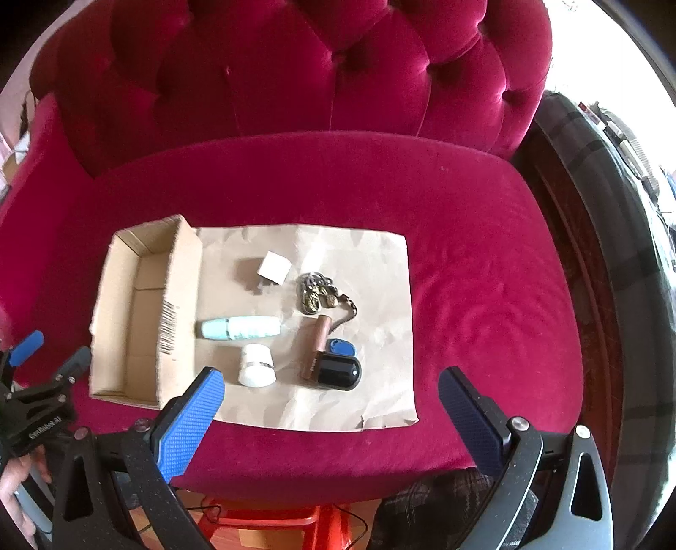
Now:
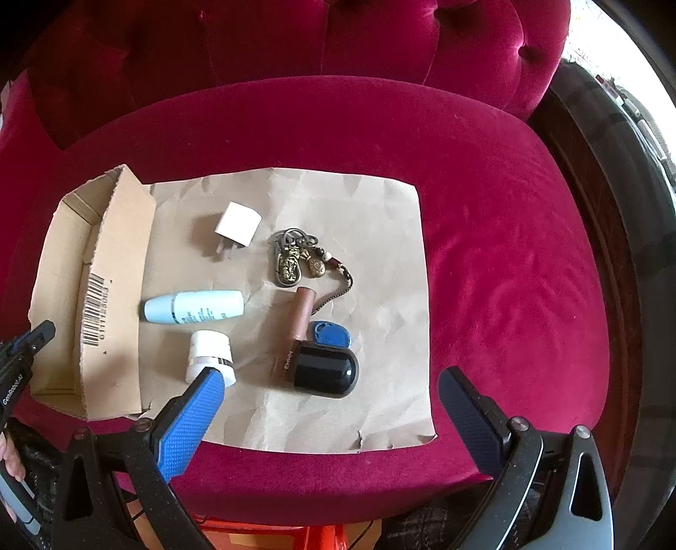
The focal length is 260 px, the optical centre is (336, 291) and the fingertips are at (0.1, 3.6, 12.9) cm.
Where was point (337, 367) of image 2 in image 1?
[347, 370]
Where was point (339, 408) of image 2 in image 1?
[348, 399]
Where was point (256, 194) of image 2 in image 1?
[285, 244]
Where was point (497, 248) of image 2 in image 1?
[470, 281]
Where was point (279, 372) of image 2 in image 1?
[306, 373]
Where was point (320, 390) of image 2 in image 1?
[335, 385]
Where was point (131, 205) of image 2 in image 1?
[188, 247]
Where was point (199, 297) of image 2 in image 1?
[247, 321]
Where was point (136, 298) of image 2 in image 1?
[192, 320]
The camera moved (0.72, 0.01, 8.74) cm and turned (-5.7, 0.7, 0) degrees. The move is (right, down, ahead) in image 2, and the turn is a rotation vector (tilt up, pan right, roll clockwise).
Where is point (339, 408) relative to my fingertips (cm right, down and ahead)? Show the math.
In image 1: (348, 399)
Lens distortion: small
With the camera's turn undone = (348, 399) rotated by (5.7, -0.7, 0) degrees = (344, 370)
Shift in y = 370 − 408 = -38 px
Pixels from centre = 370 − 291 = 79 px
Depth = (focal length × move down − pixels from centre × move ahead) ÷ shift = (260 × 0.01 − 79 × 8.74) ÷ (-38) = (2.6 − 690.46) ÷ (-38) = -687.86 ÷ (-38) = 18.1 cm
Right of the camera ≈ 0.3 cm
Down from the camera ≈ 8.7 cm
Offset = (right, down, depth) − fingertips = (0.3, 8.7, 18.1) − (0.1, 3.6, 12.9) = (0.2, 5.1, 5.2) cm
Would closing now pinch that exact spot? no
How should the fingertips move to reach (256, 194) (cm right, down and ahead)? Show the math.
In image 1: (285, 244)
Lens distortion: too large to triangulate
Depth by eye ≈ 22.0 cm
Right of the camera ≈ -7.4 cm
Down from the camera ≈ -9.0 cm
Offset = (right, down, depth) − fingertips = (-7.4, -9.0, 22.0) − (0.1, 3.6, 12.9) = (-7.5, -12.6, 9.1) cm
Would closing now pinch that exact spot? no
